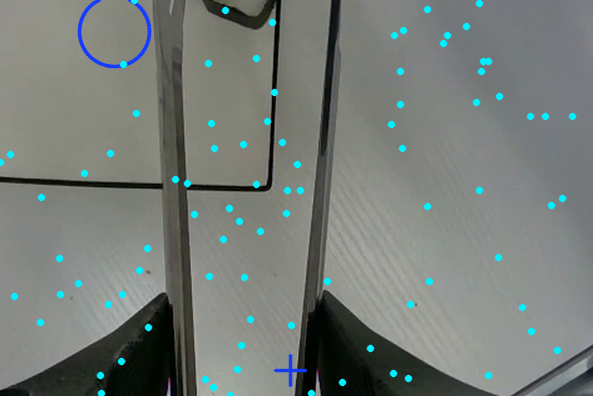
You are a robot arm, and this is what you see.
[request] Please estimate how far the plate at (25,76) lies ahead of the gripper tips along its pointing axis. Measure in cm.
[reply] The forward distance from the fingertips along the gripper's axis to the plate at (25,76) is 18.9 centimeters.
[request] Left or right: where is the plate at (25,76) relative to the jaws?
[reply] With the gripper as reference, the plate at (25,76) sits to the left.
